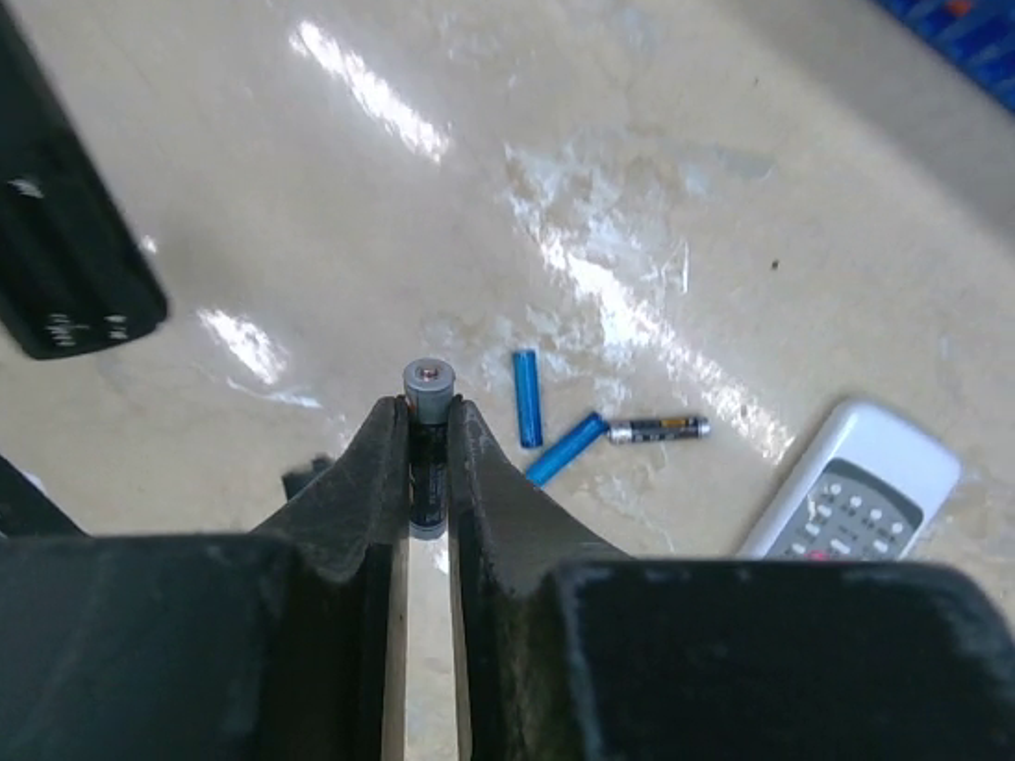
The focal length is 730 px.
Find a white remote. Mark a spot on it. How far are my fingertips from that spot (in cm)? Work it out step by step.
Where the fingertips would meet: at (430, 415), depth ≈ 14.9 cm
White remote: at (873, 478), depth ≈ 29.8 cm
Ahead = object depth - fingertip depth = 29.8 - 14.9 = 14.9 cm
Right of the fingertips ≈ 18.2 cm
Down from the fingertips ≈ 4.4 cm
Total distance = √(ahead² + right² + down²) = √(14.9² + 18.2² + 4.4²) = 23.9 cm
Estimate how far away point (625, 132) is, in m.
0.32
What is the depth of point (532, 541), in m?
0.08
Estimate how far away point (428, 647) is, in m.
0.33
